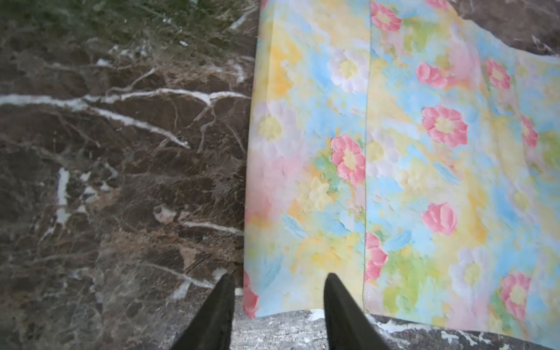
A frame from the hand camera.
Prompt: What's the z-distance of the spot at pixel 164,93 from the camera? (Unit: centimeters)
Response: 17.5

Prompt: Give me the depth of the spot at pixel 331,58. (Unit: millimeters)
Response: 201

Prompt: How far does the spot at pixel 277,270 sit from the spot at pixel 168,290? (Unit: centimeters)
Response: 8.3

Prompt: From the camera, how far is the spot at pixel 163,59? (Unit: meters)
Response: 0.181

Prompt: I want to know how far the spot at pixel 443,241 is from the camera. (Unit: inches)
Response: 7.5

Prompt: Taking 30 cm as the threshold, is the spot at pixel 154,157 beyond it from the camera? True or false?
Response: false

